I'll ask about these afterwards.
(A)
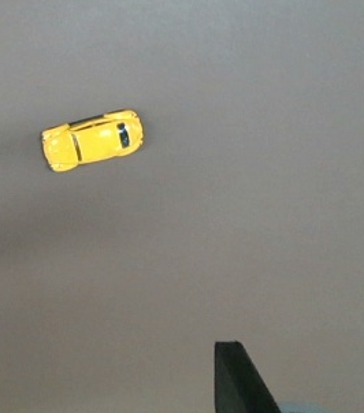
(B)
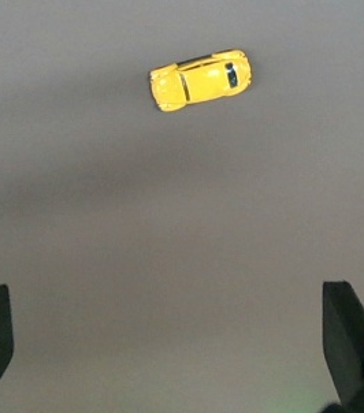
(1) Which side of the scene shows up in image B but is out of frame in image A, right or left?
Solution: left
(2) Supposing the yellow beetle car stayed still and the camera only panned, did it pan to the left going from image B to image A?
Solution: no
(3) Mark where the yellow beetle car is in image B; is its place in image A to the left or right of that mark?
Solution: left
